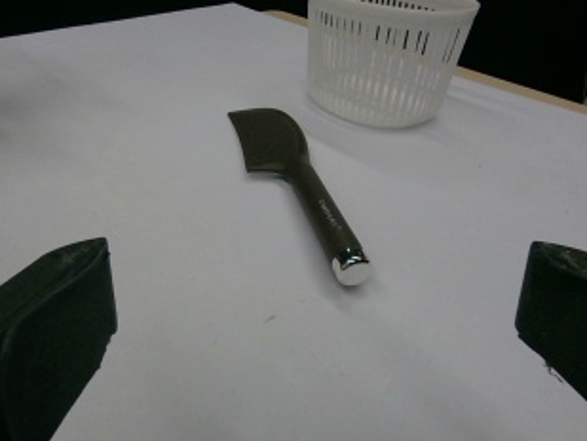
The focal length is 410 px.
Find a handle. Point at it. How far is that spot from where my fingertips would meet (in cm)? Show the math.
Where the fingertips would meet: pixel (311, 251), depth ≈ 11.2 cm
Handle: pixel (339, 242), depth ≈ 21.0 cm
Ahead = object depth - fingertip depth = 21.0 - 11.2 = 9.8 cm
Right of the fingertips ≈ 2.2 cm
Down from the fingertips ≈ 0.1 cm
Straight-line distance = sqrt(ahead^2 + right^2 + down^2) = sqrt(9.8^2 + 2.2^2 + 0.1^2) = 10.0 cm
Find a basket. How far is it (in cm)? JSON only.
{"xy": [384, 42], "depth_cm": 30.3}
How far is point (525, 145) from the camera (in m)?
0.34
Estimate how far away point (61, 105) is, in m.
0.37
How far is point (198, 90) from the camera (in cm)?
40.4
